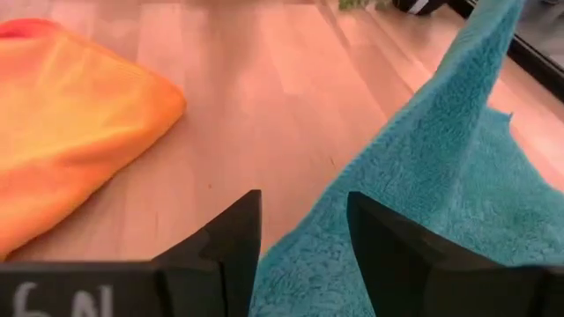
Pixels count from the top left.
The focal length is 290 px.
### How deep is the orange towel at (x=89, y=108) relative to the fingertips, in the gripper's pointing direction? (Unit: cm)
11.6

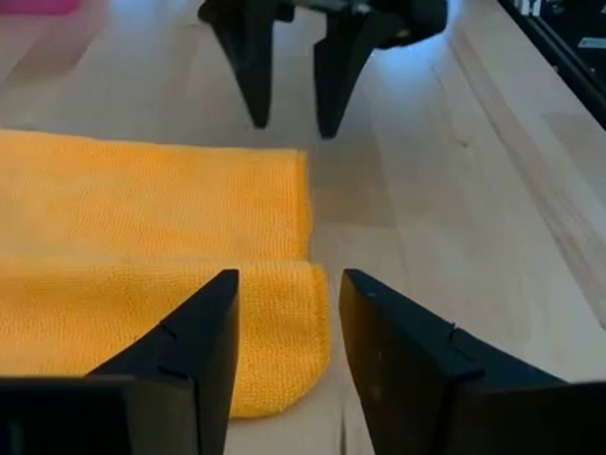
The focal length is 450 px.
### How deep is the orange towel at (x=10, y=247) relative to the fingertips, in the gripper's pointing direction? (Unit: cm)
11.2

